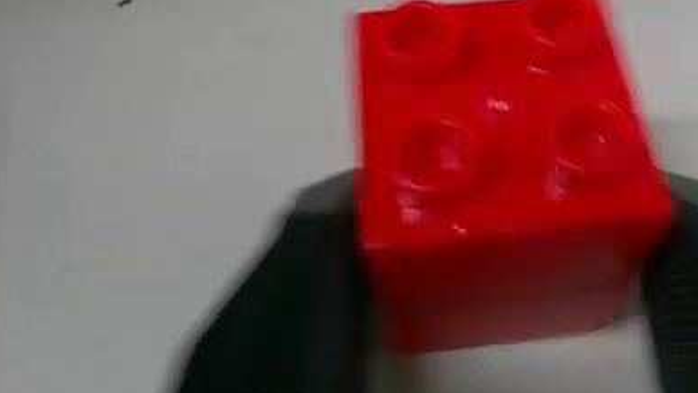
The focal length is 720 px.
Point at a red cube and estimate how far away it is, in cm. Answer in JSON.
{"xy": [514, 190], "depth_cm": 7.5}
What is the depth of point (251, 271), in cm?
7.4
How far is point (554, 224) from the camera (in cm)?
7.3
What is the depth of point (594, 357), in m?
0.09
